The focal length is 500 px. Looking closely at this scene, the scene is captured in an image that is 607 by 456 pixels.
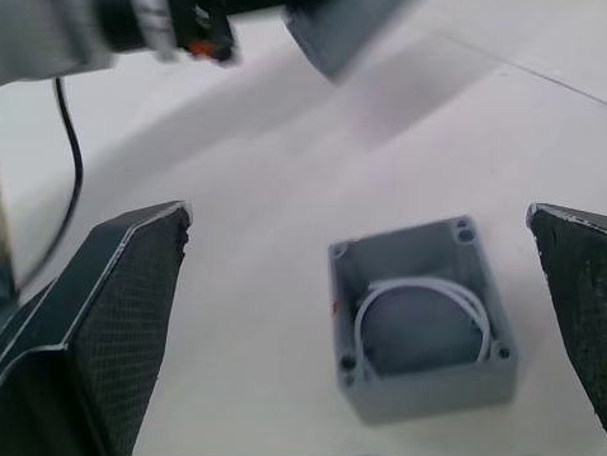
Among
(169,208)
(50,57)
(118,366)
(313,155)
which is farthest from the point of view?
(313,155)

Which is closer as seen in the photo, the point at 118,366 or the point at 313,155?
the point at 118,366

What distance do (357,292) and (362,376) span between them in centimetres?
5.0

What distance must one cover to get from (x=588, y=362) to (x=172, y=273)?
7.4 cm

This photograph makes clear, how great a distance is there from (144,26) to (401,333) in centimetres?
20.5

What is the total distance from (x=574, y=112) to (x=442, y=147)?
8.8 centimetres

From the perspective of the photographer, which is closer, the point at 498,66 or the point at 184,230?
the point at 184,230

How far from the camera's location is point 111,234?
77 millimetres

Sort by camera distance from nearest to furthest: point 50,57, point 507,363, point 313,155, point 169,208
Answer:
1. point 169,208
2. point 507,363
3. point 50,57
4. point 313,155

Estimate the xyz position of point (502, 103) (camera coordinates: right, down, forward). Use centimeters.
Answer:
(13.7, -8.6, 33.1)

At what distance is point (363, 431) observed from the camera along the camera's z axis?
22.5 cm

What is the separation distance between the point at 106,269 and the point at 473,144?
28.6 centimetres

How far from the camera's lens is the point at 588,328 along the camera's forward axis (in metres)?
0.079

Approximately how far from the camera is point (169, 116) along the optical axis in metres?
0.423

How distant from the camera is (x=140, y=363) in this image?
0.080 meters

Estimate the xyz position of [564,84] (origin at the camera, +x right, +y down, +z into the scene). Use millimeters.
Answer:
(180, -99, 327)

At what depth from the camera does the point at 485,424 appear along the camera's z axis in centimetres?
21.0

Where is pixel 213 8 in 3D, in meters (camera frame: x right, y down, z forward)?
(-0.048, -0.118, 0.261)

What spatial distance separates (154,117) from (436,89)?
237 millimetres

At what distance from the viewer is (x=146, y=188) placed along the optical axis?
14.64 inches

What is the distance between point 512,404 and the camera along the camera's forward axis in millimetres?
211

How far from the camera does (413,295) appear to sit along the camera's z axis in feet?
0.731

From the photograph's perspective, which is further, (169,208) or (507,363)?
(507,363)
